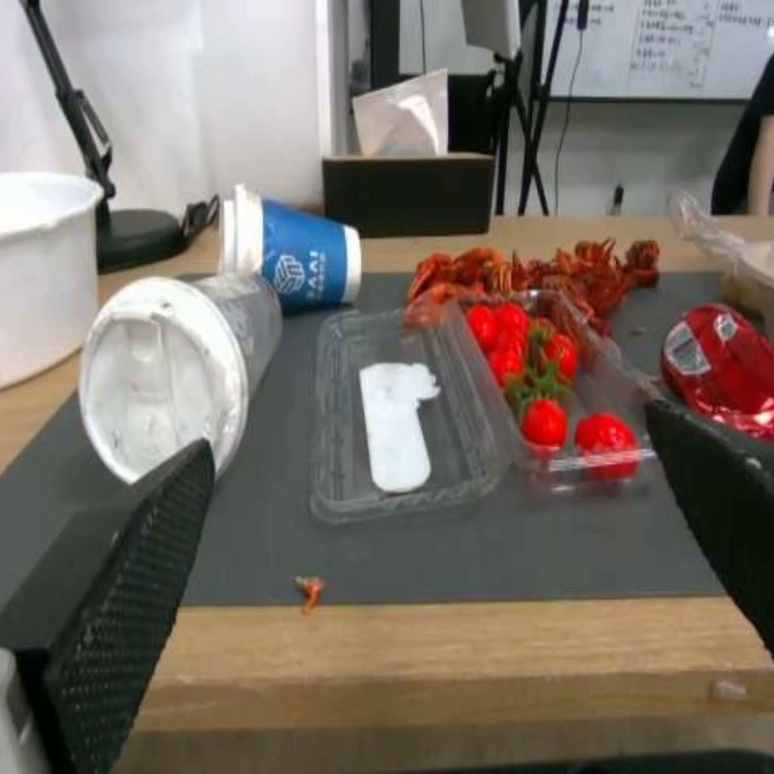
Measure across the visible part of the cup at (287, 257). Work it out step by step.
Real size ≈ 12.8 cm
Endpoints: (220, 232), (359, 284)
Size in pixels = √((359 - 220)² + (284 - 232)²) = 148 px
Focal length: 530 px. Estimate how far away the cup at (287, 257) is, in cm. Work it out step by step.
Depth = focal length · real size / size in pixels = 530 · 12.8 / 148 = 45.8 cm
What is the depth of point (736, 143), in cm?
189.8
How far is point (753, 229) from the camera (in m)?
0.74
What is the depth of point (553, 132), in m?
2.55
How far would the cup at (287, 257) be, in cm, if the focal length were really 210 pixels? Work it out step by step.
Depth = focal length · real size / size in pixels = 210 · 12.8 / 148 = 18.2 cm
